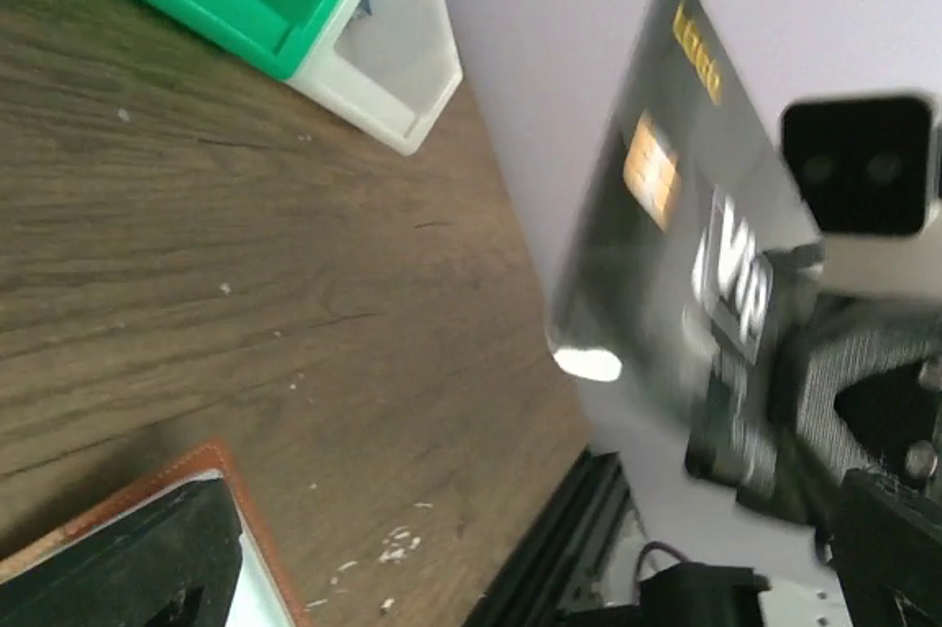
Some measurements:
How far left or right, up or down, and forward or back must the fingertips move to reach the white bin located at (384, 69), in centimetres? Roughly is fine. 11 left / 2 up / 41 forward
